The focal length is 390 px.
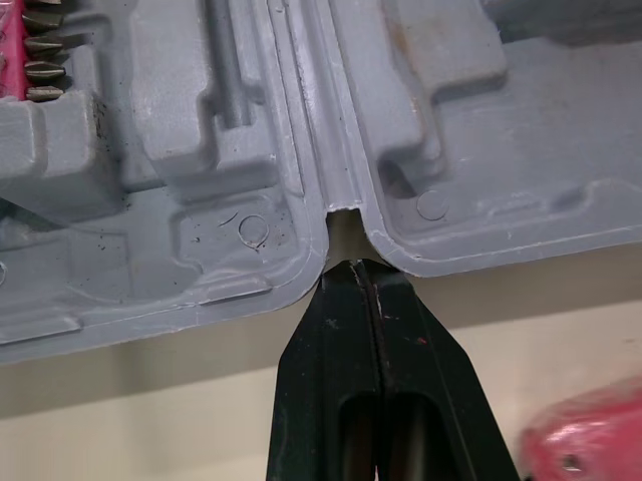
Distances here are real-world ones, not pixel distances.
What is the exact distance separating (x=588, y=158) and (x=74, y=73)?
14.5 centimetres

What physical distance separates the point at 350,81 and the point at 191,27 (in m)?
0.04

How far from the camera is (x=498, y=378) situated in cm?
10.3

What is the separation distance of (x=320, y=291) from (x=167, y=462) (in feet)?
0.23

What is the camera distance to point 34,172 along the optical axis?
0.10 m

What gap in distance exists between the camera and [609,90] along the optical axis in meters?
0.11

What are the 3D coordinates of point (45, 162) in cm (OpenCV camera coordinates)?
(-6.9, -1.9, 9.7)

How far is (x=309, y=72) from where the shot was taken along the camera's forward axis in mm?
94

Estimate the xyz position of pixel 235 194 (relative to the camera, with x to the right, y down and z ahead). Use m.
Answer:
(-0.024, -0.013, 0.108)

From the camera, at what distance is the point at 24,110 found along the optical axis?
0.10m

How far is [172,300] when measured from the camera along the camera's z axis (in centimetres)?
9.0

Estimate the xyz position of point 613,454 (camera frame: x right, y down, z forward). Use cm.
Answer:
(6.8, 5.0, 9.2)

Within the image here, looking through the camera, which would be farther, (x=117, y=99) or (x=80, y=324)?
(x=117, y=99)

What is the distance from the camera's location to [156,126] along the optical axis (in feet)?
0.31

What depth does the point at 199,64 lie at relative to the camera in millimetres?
99

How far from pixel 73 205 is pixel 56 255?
0.65 inches

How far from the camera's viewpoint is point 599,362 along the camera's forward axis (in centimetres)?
10.3

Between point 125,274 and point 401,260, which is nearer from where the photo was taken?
point 401,260

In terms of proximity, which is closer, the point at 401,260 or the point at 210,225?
the point at 401,260

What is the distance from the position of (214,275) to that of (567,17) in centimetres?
11.9

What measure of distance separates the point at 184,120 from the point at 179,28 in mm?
27
